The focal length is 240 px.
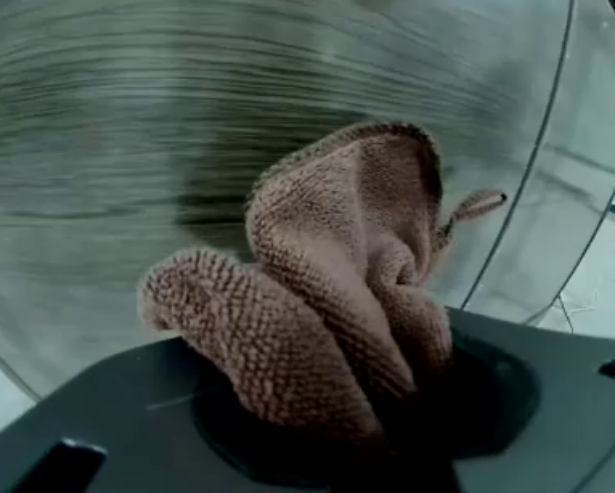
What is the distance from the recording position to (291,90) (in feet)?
0.220

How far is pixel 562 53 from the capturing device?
0.220 feet

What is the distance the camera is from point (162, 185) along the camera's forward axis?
7.6cm

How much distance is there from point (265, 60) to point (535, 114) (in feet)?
0.515

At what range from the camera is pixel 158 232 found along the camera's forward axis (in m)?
0.086

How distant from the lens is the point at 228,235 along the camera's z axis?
0.112m

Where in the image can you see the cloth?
(331, 283)

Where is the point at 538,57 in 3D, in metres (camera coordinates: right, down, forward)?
(0.126, -0.099, 0.068)

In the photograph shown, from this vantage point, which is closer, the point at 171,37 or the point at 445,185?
the point at 171,37

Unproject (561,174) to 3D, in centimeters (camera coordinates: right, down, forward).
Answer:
(21.8, -5.0, 13.5)

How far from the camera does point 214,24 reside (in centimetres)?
5.0

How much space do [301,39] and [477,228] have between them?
0.151m

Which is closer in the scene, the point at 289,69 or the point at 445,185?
the point at 289,69

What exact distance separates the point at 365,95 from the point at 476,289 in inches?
7.84

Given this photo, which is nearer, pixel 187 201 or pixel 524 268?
pixel 187 201

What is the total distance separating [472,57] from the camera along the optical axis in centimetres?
6.7

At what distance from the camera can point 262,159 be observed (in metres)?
0.079

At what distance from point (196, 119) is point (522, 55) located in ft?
0.507
